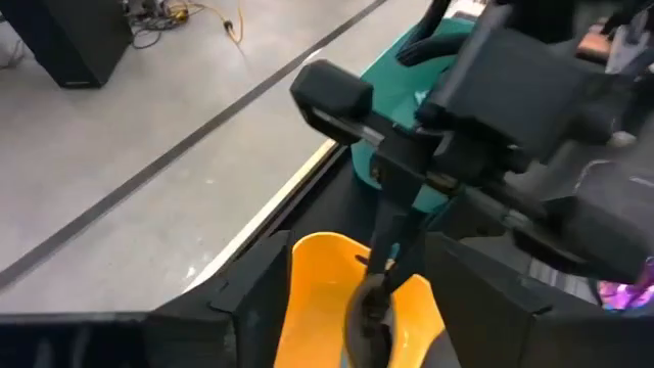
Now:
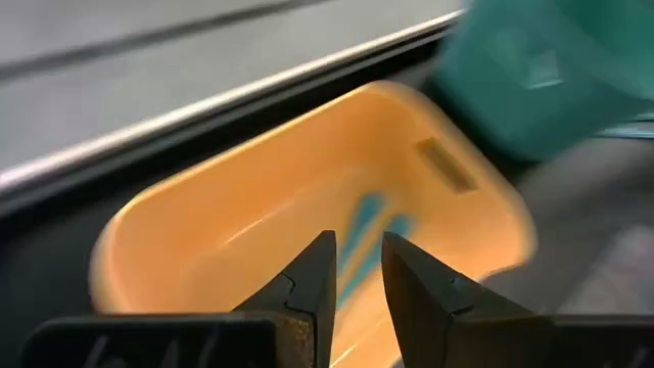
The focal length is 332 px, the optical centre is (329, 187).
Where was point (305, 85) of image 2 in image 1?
[266, 233]
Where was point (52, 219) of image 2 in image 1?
out of view
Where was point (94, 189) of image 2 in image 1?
out of view
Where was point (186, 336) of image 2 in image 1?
on the gripper
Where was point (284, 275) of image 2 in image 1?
on the gripper
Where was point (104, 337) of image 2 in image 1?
on the gripper
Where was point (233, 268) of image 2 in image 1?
out of view
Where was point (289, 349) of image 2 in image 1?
on the gripper
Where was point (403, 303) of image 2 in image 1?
on the gripper
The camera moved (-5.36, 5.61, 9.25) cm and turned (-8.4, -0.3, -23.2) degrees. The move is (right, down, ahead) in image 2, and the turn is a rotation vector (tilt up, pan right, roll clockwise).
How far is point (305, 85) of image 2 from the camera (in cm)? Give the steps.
Match in image 1: (266, 233)
Lens distortion: small
With the camera's turn undone = (266, 233) rotated by (8.4, 0.3, 23.2) degrees = (265, 157)
Disparity in y = 157 − 85 = 72 px
Pixels from centre = 157 − 187 = -30 px
Depth = (focal length × move down − pixels from centre × move ahead) / disparity = (332 × 5.61 − (-30) × 9.25) / 72 = (1862.52 − (-277.5)) / 72 = 2140.02 / 72 = 29.7 cm
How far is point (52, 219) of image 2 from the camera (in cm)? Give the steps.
Match in image 1: out of view, so can't triangulate
Depth ≈ 21.4 cm
